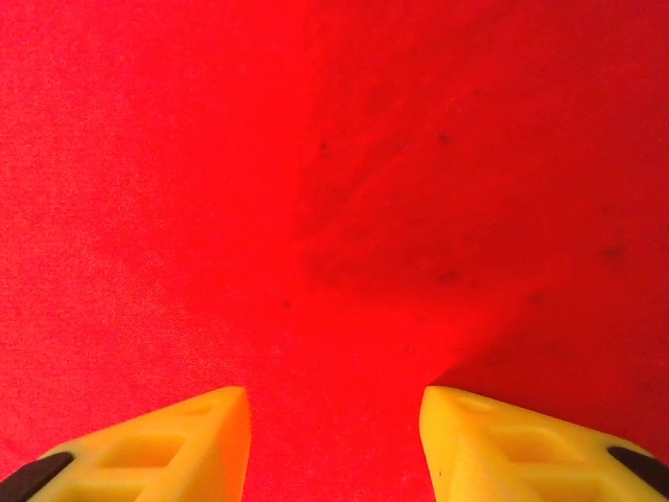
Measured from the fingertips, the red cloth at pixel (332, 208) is 2 in away.
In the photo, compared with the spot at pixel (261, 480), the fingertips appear higher.
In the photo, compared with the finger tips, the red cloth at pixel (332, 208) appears higher.
